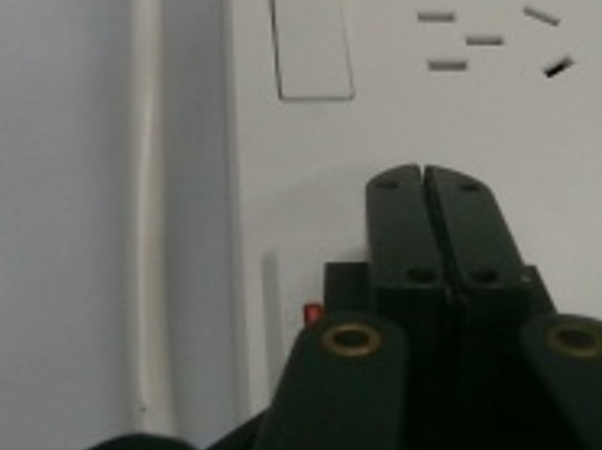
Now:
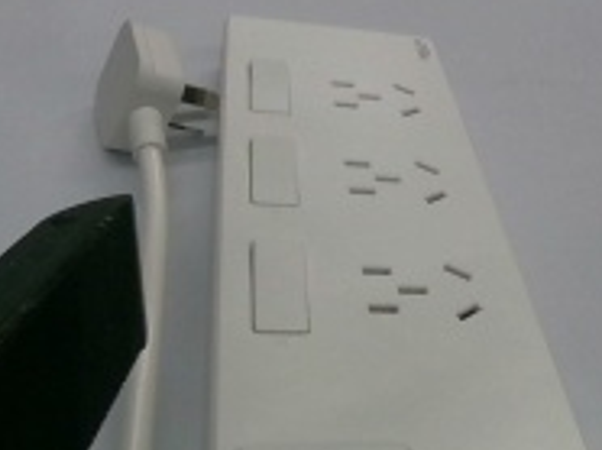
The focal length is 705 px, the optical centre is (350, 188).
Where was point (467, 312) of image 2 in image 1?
[556, 66]
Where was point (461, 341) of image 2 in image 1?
[548, 103]
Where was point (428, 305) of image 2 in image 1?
[505, 59]
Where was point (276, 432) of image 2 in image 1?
[317, 224]
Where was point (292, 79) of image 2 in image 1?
out of view
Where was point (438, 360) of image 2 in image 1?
[521, 129]
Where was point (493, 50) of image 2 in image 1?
out of view
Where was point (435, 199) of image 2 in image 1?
out of view
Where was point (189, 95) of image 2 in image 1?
out of view
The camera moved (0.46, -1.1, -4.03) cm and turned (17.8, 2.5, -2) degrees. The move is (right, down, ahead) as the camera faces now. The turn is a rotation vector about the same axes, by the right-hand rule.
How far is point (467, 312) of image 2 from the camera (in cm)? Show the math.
Same point in image 1: (556, 66)
Lens distortion: small
With the camera's turn undone = (556, 66) rotated by (-17.8, -2.5, 2) degrees = (522, 294)
Parallax in x = 522 - 467 = 55 px
Pixels from centre = 522 - 350 = 172 px
Depth = (focal length × move right - pixels from centre × move ahead) / parallax = (705 × 0.46 - 172 × (-4.03)) / 55 = (324.3 - (-693.16)) / 55 = 1017.46 / 55 = 18.5 cm
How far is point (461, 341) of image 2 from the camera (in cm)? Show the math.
Same point in image 1: (548, 103)
Lens distortion: small
With the camera's turn undone = (548, 103) rotated by (-17.8, -2.5, 2) degrees = (516, 330)
Parallax in x = 516 - 461 = 55 px
Pixels from centre = 516 - 350 = 166 px
Depth = (focal length × move right - pixels from centre × move ahead) / parallax = (705 × 0.46 - 166 × (-4.03)) / 55 = (324.3 - (-668.98)) / 55 = 993.28 / 55 = 18.1 cm
